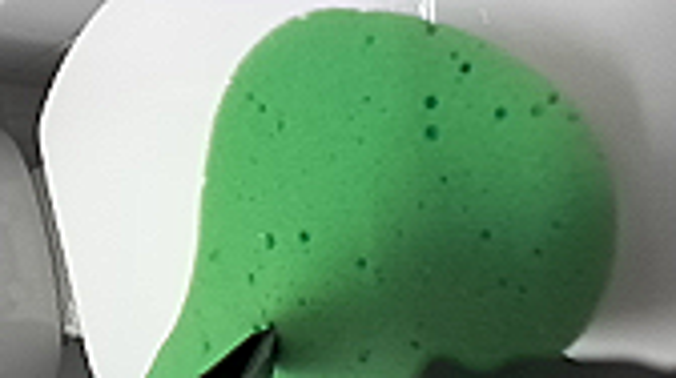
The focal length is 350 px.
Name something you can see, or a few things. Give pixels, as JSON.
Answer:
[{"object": "white glossy oval lid", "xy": [130, 170]}]

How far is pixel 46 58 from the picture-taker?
1.526 ft
